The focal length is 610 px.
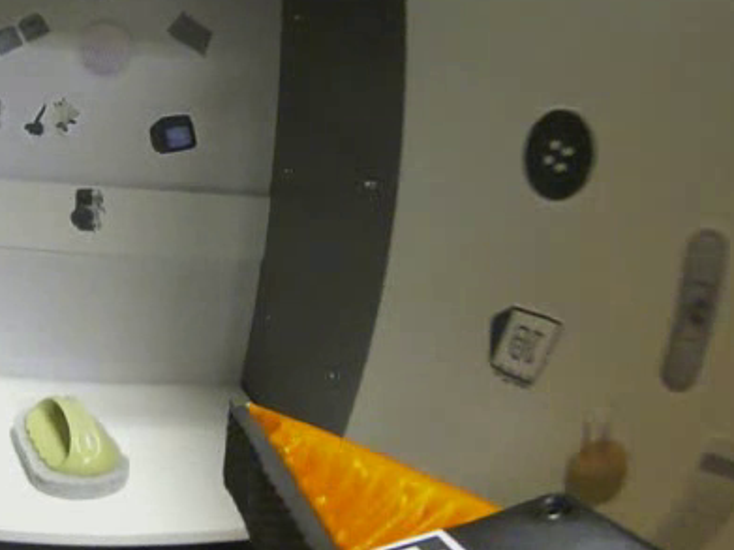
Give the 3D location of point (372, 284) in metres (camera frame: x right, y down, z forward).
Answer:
(0.004, 0.007, 0.403)

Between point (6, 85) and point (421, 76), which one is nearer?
point (421, 76)

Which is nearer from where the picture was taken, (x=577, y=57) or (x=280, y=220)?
(x=577, y=57)

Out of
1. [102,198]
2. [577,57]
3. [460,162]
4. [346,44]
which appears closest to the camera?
[577,57]

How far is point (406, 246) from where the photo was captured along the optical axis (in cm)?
36.4

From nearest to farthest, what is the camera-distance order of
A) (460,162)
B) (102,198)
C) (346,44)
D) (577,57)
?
(577,57) → (460,162) → (346,44) → (102,198)

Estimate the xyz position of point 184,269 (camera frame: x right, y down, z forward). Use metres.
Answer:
(-0.176, -0.005, 0.582)

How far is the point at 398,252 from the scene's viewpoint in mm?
373

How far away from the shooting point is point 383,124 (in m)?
0.387

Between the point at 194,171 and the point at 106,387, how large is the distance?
26.1 centimetres

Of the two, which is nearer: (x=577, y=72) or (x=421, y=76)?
(x=577, y=72)

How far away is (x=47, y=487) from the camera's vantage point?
0.354m

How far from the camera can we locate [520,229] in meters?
0.276

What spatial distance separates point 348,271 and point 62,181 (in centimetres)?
28.5

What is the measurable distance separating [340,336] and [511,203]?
200 mm

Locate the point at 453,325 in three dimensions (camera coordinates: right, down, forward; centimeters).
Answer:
(4.6, 3.0, 31.8)

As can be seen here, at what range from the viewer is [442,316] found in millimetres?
329

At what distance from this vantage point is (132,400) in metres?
0.550

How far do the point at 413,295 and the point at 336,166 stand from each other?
0.513 ft

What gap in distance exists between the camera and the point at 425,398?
1.092ft

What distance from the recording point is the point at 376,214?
0.402 m

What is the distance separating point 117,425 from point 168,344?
5.12 inches

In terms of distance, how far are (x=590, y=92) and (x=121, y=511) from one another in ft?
1.227
